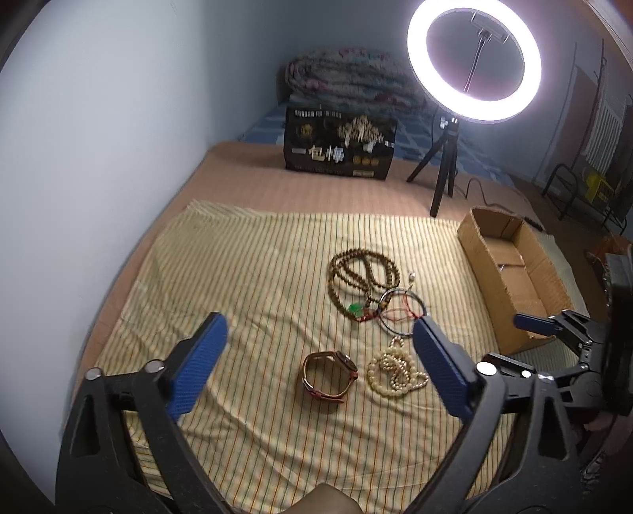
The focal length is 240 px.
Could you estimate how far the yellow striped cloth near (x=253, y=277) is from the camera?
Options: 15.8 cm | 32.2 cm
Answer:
32.2 cm
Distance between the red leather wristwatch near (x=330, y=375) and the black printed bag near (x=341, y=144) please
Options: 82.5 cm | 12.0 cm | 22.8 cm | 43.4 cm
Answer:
43.4 cm
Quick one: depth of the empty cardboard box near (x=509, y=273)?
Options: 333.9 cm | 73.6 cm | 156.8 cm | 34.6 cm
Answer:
34.6 cm
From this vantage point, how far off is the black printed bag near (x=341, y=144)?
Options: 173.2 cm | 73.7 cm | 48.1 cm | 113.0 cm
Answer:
48.1 cm
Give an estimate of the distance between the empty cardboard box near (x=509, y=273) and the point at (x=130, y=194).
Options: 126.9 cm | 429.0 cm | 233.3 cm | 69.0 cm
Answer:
69.0 cm
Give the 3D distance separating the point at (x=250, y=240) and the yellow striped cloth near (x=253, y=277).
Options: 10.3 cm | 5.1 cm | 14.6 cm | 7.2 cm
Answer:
7.2 cm
